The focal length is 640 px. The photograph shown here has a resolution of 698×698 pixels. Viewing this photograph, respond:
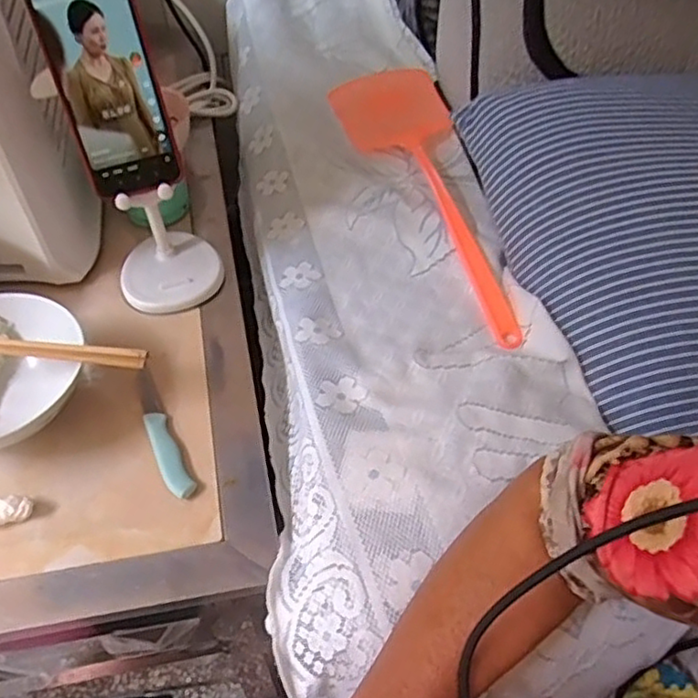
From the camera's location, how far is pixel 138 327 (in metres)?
0.584

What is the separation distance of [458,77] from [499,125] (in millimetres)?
125

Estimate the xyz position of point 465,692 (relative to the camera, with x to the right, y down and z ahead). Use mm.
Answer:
(63, 188, 340)

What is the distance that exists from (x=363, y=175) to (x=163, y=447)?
39.0 centimetres

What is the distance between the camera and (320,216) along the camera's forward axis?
0.676 metres

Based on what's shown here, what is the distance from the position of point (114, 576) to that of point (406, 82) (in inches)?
26.57

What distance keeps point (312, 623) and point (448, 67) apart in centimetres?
64.7

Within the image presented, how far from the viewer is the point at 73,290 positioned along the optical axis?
617mm

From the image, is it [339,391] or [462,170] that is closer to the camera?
[339,391]

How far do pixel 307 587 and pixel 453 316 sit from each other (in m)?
0.283

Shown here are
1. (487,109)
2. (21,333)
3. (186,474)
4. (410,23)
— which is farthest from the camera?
(410,23)

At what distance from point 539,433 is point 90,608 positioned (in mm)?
339

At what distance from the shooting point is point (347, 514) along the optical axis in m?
0.426

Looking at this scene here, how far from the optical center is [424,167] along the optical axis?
722mm

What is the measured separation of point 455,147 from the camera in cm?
74.8

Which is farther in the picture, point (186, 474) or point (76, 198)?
point (76, 198)

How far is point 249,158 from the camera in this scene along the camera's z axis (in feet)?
2.561

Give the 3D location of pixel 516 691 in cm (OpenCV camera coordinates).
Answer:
(10.6, 21.8, 39.9)

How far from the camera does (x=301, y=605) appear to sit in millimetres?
403

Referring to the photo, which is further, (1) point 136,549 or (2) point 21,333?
(2) point 21,333

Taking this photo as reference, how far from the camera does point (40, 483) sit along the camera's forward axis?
47.7 cm

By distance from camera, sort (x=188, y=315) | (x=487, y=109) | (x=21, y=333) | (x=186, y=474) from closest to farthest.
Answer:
(x=186, y=474) < (x=21, y=333) < (x=188, y=315) < (x=487, y=109)

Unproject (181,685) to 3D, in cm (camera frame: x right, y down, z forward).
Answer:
(-23.6, 47.4, 85.5)
